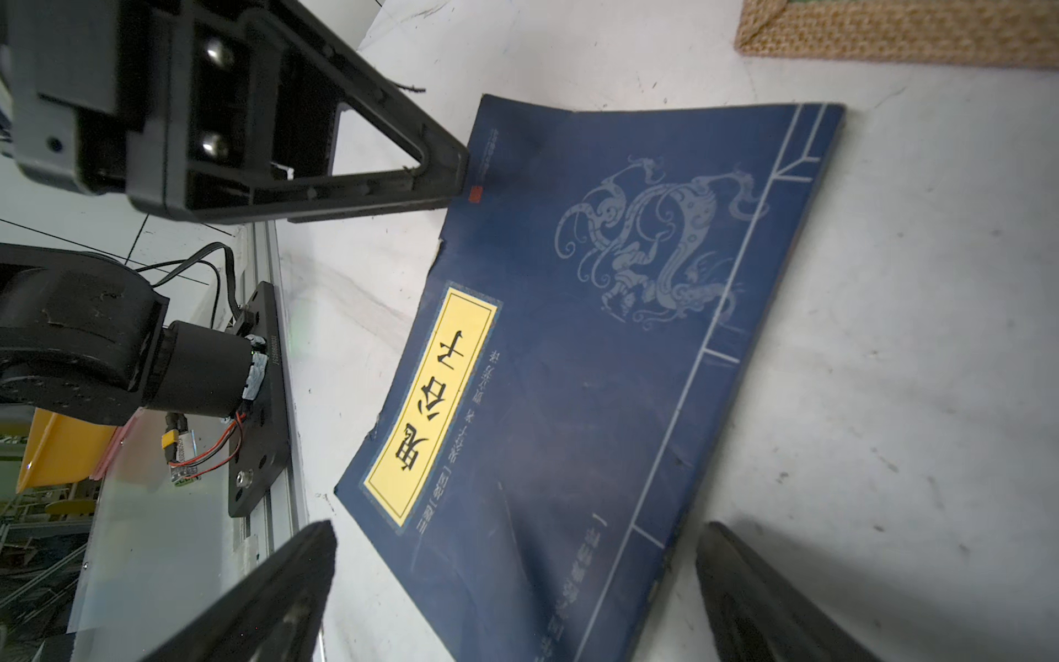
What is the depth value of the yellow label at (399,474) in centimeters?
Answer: roughly 17.3 cm
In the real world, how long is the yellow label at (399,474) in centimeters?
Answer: roughly 10.1 cm
